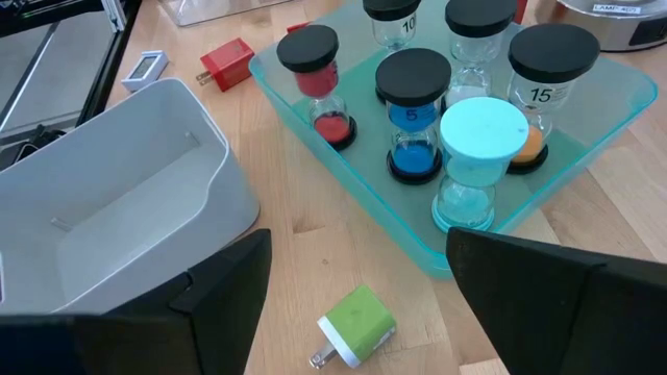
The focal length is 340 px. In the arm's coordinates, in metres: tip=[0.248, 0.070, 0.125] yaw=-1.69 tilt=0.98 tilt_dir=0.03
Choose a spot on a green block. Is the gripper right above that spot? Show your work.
Green block: at (354, 325)
Going straight down, the gripper lands at: (392, 322)
Gap right in the picture ≈ -0.022 m
Gap up in the picture ≈ -0.001 m
Picture right, in the arm's axes = (cos(yaw), sin(yaw)) = (cos(-1.69), sin(-1.69)) = (-0.119, -0.993)
Picture up, in the arm's axes = (-sin(yaw), cos(yaw)) = (0.993, -0.119)
Move = gap right * picture right + gap up * picture up = -0.022 * (-0.119, -0.993) + (-0.001) * (0.993, -0.119) = (0.002, 0.022) m
New position = tip + move = (0.248, 0.070) + (0.002, 0.022) = (0.250, 0.092) m
Distance to move = sqrt(0.002^2 + 0.022^2) = 0.022 m
Lined up (within 0.02 m)? 0.022 >= 0.02, so no
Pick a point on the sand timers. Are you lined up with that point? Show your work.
Sand timers: at (479, 156)
Going straight down, the gripper lands at: (392, 322)
Gap right in the picture ≈ 0.055 m
Gap up in the picture ≈ 0.062 m
Picture right, in the arm's axes = (cos(yaw), sin(yaw)) = (cos(-1.69), sin(-1.69)) = (-0.119, -0.993)
Picture up, in the arm's axes = (-sin(yaw), cos(yaw)) = (0.993, -0.119)
Move = gap right * picture right + gap up * picture up = 0.055 * (-0.119, -0.993) + 0.062 * (0.993, -0.119) = (0.055, -0.062) m
New position = tip + move = (0.248, 0.070) + (0.055, -0.062) = (0.303, 0.008) m
Distance to move = sqrt(0.055^2 + (-0.062)^2) = 0.083 m
Lined up (within 0.02 m)? 0.083 >= 0.02, so no
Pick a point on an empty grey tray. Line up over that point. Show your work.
Empty grey tray: at (115, 225)
Going straight down, the gripper lands at: (392, 322)
Gap right in the picture ≈ -0.254 m
Gap up in the picture ≈ 0.105 m
Picture right, in the arm's axes = (cos(yaw), sin(yaw)) = (cos(-1.69), sin(-1.69)) = (-0.119, -0.993)
Picture up, in the arm's axes = (-sin(yaw), cos(yaw)) = (0.993, -0.119)
Move = gap right * picture right + gap up * picture up = -0.254 * (-0.119, -0.993) + 0.105 * (0.993, -0.119) = (0.134, 0.240) m
New position = tip + move = (0.248, 0.070) + (0.134, 0.240) = (0.382, 0.310) m
Distance to move = sqrt(0.134^2 + 0.240^2) = 0.275 m
Lined up to begin with (within 0.02 m)? 0.275 >= 0.02, so no
